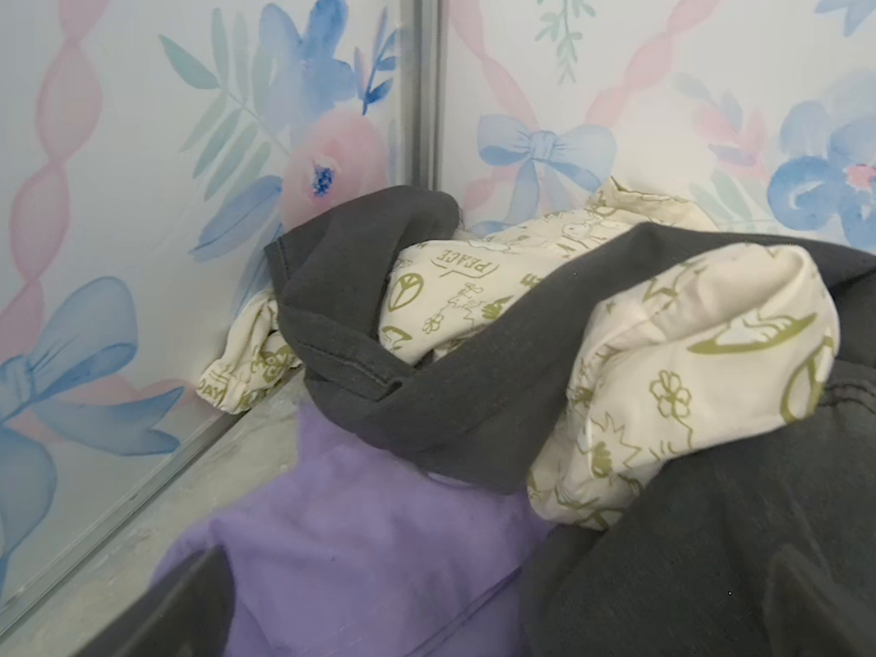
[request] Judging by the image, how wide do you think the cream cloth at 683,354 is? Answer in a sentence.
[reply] The cream cloth at 683,354 has a width of 2.3 inches.
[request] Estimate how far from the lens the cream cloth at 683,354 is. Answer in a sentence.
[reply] From the lens, the cream cloth at 683,354 is about 7.0 inches away.
